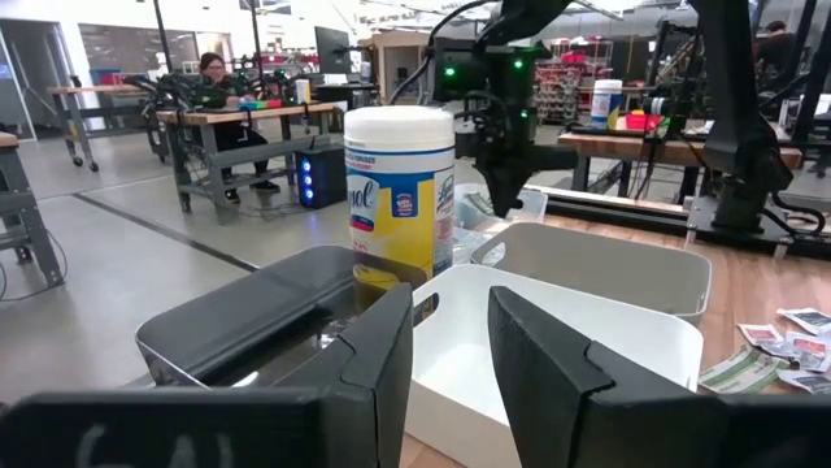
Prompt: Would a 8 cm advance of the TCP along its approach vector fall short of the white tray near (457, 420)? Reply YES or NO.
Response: YES

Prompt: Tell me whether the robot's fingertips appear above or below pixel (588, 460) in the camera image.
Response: above

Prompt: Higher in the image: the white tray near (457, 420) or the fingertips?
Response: the fingertips

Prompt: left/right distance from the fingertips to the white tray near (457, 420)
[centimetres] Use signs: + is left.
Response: -1.4

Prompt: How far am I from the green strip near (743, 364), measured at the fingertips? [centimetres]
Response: 39.0

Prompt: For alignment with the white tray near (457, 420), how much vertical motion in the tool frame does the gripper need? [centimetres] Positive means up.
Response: -14.0

